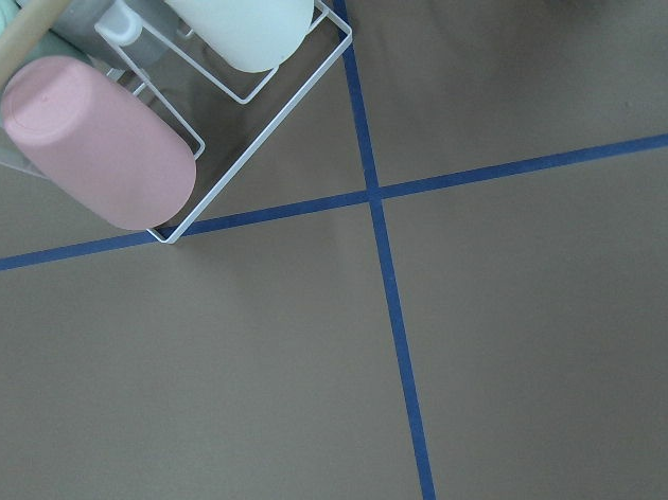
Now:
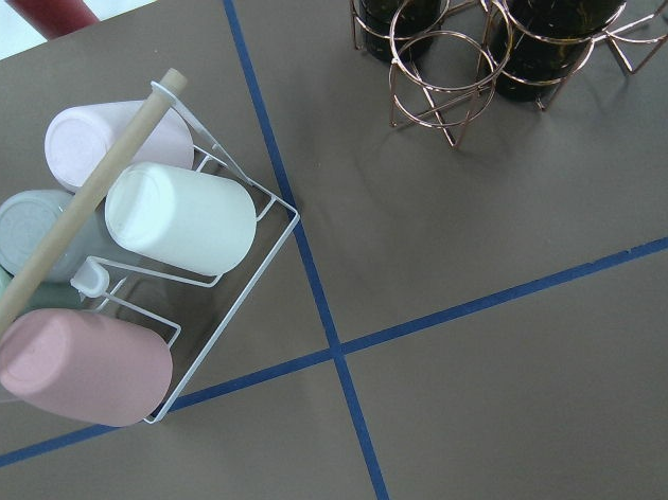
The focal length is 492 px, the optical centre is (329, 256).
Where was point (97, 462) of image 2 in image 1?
[101, 278]
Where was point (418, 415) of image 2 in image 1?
[452, 272]
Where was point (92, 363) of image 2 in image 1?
[113, 131]
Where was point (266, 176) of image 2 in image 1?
out of view
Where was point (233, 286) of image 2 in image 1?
[268, 108]
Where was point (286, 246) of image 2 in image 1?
[333, 70]
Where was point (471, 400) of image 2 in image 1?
[512, 264]
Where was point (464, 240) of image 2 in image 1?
[536, 90]
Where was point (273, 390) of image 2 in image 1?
[298, 227]
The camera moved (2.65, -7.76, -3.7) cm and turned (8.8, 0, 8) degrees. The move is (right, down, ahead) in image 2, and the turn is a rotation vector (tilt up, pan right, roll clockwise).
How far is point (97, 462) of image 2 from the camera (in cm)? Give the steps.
Match in image 1: (101, 278)
Lens distortion: small
With the camera's turn undone = (101, 278) rotated by (-8.8, 0, -8) degrees = (106, 387)
Shift in y = 387 - 462 = -75 px
Pixels from centre = 387 - 256 = 131 px
Depth = (focal length * move down - pixels from centre * move ahead) / shift = (492 * (-7.76) - 131 * (-3.7)) / (-75) = (-3817.92 - (-484.7)) / (-75) = -3333.22 / (-75) = 44.4 cm
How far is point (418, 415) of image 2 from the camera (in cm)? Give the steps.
Match in image 1: (452, 272)
Lens distortion: small
With the camera's turn undone = (452, 272) rotated by (-8.8, 0, -8) degrees = (460, 331)
Shift in y = 331 - 415 = -84 px
Pixels from centre = 331 - 256 = 75 px
Depth = (focal length * move down - pixels from centre * move ahead) / shift = (492 * (-7.76) - 75 * (-3.7)) / (-84) = (-3817.92 - (-277.5)) / (-84) = -3540.42 / (-84) = 42.1 cm
